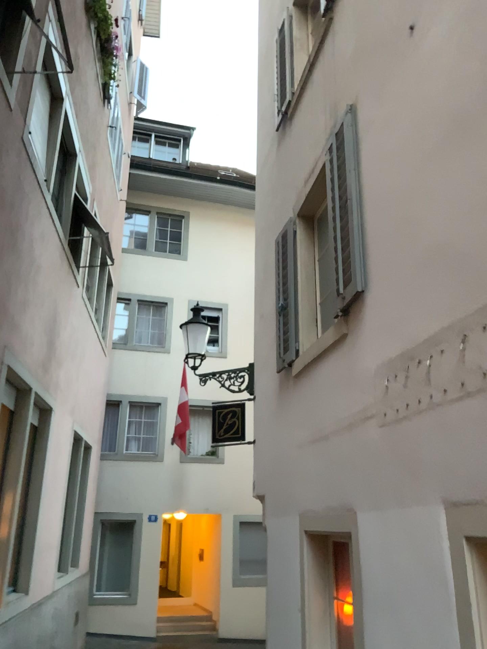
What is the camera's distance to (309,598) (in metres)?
4.41

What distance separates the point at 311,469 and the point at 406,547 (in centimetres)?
163

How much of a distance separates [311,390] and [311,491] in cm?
83

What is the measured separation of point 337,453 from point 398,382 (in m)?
1.05

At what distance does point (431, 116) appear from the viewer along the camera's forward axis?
2.94 meters

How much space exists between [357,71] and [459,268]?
227 centimetres

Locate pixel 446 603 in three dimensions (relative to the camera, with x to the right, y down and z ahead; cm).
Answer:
(92, 129, 246)

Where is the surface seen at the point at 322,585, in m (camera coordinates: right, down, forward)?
(0.65, 2.19, 4.45)

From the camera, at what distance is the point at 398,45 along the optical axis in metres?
3.46

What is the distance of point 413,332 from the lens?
2959 millimetres

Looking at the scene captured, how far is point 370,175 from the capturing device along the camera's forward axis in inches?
146

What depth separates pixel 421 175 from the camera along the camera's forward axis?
2.99 metres

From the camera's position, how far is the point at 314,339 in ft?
15.9

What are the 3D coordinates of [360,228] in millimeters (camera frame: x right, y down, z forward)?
(809, -616, 3736)

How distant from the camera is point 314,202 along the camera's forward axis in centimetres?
497

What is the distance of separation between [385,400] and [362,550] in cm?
95

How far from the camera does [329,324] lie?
169 inches
